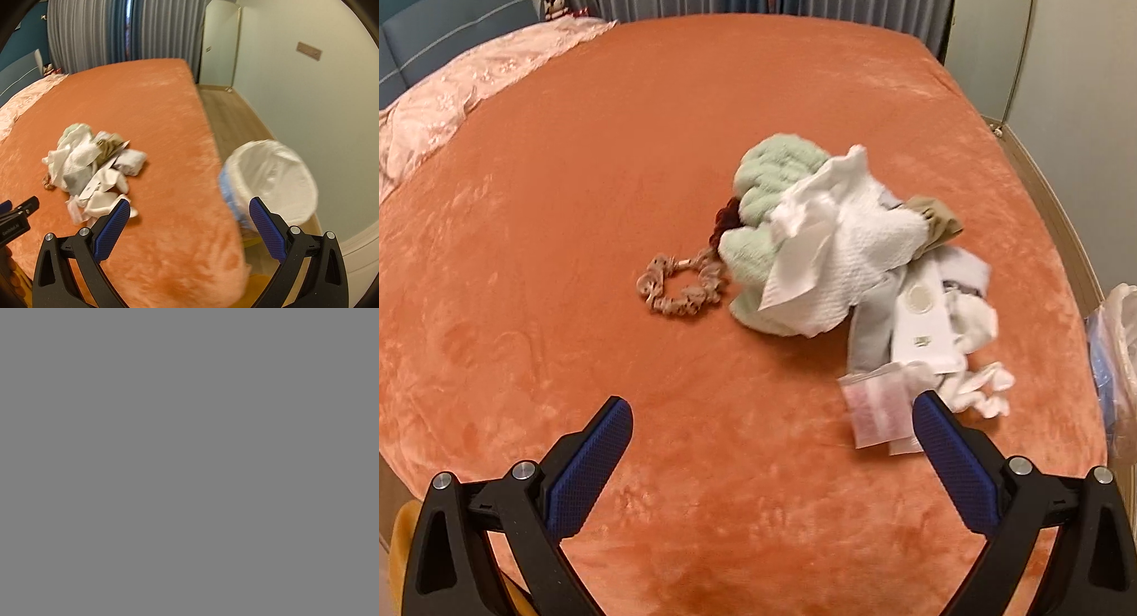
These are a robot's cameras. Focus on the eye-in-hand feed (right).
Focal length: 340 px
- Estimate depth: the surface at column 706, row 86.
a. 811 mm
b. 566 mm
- b
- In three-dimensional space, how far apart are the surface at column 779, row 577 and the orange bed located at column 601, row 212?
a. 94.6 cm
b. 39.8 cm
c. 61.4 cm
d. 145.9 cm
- b
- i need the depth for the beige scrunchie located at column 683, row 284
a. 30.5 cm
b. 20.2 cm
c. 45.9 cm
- a
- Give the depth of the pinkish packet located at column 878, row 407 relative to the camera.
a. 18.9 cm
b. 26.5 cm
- a
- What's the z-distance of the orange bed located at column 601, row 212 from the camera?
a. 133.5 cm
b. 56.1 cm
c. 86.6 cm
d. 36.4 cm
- d
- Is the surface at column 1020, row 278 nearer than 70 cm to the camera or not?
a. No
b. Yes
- b
